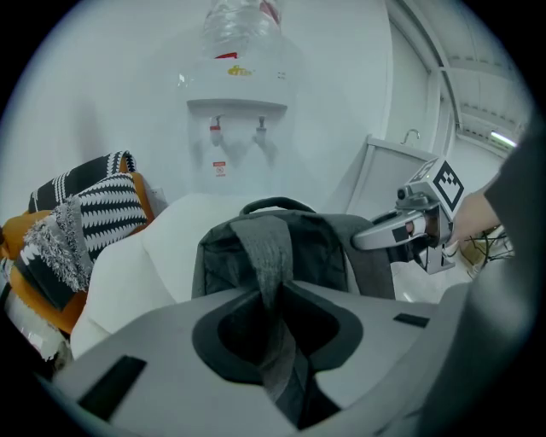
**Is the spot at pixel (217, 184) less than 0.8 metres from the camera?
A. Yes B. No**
A. Yes

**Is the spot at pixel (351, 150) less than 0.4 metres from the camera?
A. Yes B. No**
B. No

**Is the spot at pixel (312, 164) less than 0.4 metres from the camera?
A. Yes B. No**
B. No

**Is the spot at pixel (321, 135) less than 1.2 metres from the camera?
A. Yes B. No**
A. Yes

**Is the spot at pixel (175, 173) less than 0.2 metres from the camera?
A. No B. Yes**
A. No

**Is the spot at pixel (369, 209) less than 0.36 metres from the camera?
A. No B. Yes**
A. No

